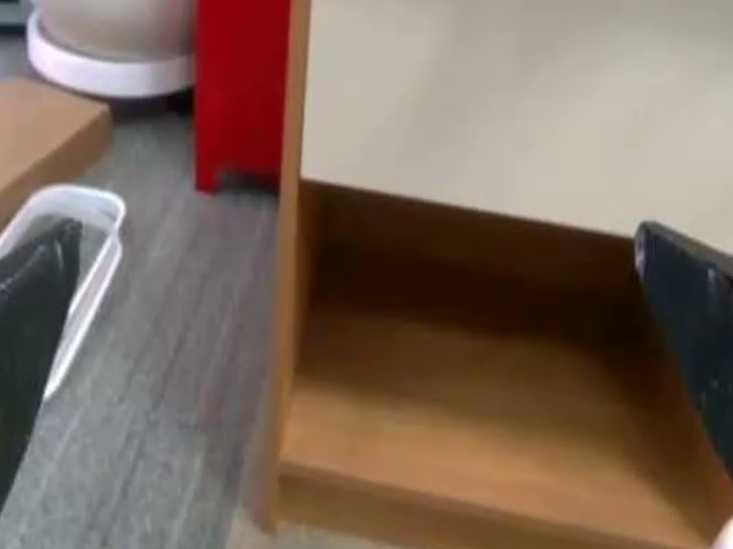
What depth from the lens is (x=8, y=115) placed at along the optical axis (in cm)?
98.2

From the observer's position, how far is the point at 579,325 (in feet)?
2.577

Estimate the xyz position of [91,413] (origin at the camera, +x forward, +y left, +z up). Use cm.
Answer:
(67.8, 28.5, -10.8)

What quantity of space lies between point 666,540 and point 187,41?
85.5 cm

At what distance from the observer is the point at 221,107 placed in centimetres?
94.8

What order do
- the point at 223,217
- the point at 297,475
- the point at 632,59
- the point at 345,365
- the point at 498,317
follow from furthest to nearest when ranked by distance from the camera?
the point at 223,217 > the point at 498,317 > the point at 345,365 > the point at 297,475 > the point at 632,59

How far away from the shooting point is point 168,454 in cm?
66.0

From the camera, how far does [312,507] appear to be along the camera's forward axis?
61.5 cm

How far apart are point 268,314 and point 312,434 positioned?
0.773ft

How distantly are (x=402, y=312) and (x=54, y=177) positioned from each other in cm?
54.0

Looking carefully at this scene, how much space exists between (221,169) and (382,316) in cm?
37.1

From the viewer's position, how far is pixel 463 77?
0.432 meters

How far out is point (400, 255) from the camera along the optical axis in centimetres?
82.7

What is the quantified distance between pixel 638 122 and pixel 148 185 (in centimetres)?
74.4

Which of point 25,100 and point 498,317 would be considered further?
point 25,100

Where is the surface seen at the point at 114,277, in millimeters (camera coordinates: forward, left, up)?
(834, 322, -3)

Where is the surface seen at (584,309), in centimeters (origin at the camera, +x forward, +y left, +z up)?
(80.8, -24.7, -2.9)

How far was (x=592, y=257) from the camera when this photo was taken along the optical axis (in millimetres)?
823

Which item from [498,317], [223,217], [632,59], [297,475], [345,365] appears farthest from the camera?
[223,217]

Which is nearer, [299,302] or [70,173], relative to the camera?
[299,302]

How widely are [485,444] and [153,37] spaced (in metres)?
0.722

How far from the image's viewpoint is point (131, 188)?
38.48 inches
